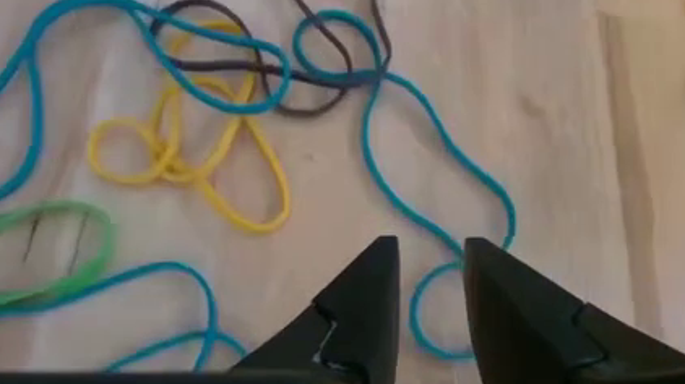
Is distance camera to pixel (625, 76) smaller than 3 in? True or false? false
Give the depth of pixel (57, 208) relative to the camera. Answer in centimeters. 16.0 cm
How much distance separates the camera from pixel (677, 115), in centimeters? 19.2 cm
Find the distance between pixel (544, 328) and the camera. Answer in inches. 2.7 in
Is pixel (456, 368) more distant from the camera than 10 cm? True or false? true
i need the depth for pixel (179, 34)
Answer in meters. 0.181 m
